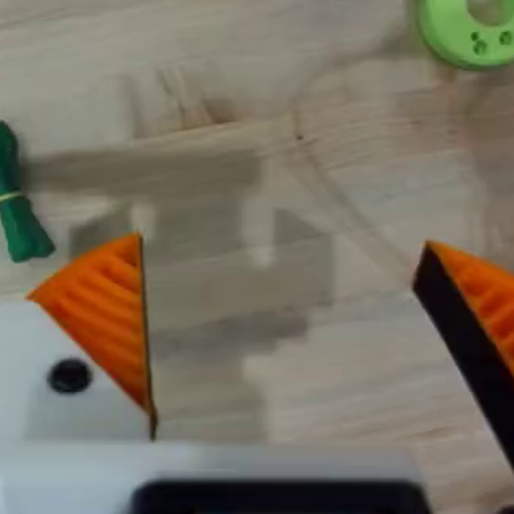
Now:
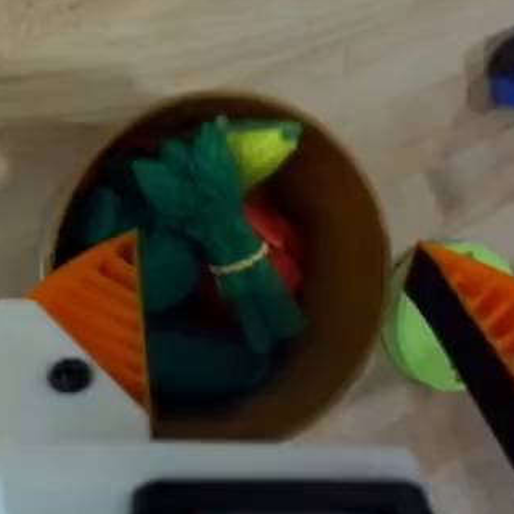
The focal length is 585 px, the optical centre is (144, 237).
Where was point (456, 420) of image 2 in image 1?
[474, 106]
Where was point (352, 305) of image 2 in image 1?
out of view
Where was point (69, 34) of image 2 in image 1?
out of view
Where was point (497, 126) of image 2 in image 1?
out of view
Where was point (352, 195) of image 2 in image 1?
out of view
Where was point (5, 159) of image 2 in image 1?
out of view
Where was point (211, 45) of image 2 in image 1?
out of view
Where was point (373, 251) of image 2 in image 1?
out of view
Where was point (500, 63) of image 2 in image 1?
out of view
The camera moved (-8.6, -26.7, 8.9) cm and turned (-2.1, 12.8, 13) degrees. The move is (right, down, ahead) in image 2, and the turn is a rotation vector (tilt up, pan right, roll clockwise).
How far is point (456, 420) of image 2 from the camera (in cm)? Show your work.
Match in image 1: (474, 106)
Lens distortion: small
With the camera's turn undone = (474, 106) rotated by (2.1, -12.8, -13) degrees = (286, 44)
Disparity in y = 44 - 420 = -376 px
Pixels from centre = 44 - 237 = -193 px
Depth = (focal length * move down - pixels from centre * move ahead) / disparity = (585 * (-26.7) - (-193) * 8.9) / (-376) = (-15619.5 - (-1717.7)) / (-376) = -13901.8 / (-376) = 37.0 cm
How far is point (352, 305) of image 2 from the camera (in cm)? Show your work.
Match in image 1: out of view, so can't triangulate
Estimated depth: about 24.9 cm
